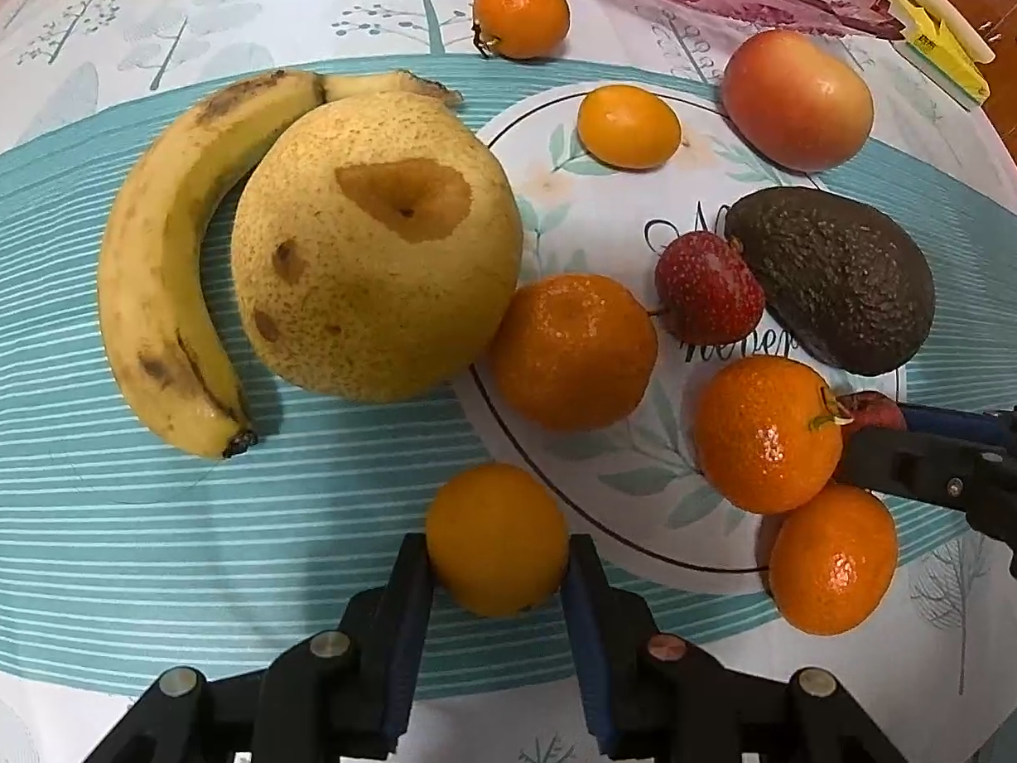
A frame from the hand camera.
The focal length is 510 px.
If the arm carries something sideways from the small orange located at column 496, row 539 to the banana located at column 169, row 274, which direction does it move across the picture, right or left?
left
Which sits closer to the frame's right border: the small orange located at column 496, row 539 or the banana located at column 169, row 274?
the small orange
If the image is revealed gradually from the bottom up, which of the banana located at column 169, row 274 or the small orange located at column 496, row 539 appears first?
the small orange
